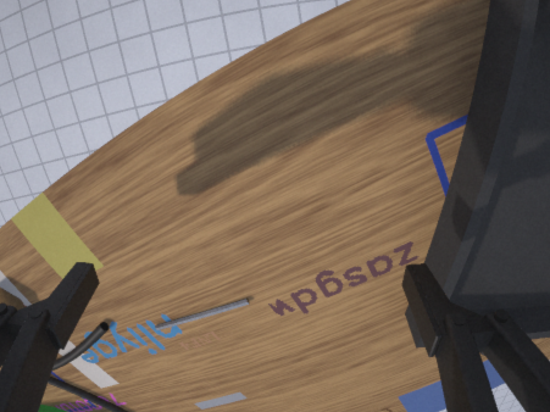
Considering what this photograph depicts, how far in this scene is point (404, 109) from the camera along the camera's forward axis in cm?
13.3

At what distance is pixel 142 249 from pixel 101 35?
9.3cm

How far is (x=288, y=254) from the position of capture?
0.165 metres

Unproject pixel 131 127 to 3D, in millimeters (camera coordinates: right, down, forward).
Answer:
(-55, -30, 138)

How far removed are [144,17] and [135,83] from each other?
0.081ft

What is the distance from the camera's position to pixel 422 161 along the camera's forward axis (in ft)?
0.470

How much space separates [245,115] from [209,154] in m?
0.021

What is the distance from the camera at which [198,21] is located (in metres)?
0.119

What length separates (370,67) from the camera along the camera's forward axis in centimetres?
12.6

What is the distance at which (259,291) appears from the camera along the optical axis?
0.579 feet

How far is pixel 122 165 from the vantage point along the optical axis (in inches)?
5.72

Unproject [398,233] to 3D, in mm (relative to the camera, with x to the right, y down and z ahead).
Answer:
(54, 12, 160)

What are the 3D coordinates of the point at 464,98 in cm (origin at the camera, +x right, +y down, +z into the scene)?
(7.2, -4.1, 13.0)

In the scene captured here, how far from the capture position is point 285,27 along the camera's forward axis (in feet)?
0.395

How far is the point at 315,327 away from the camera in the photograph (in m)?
0.188
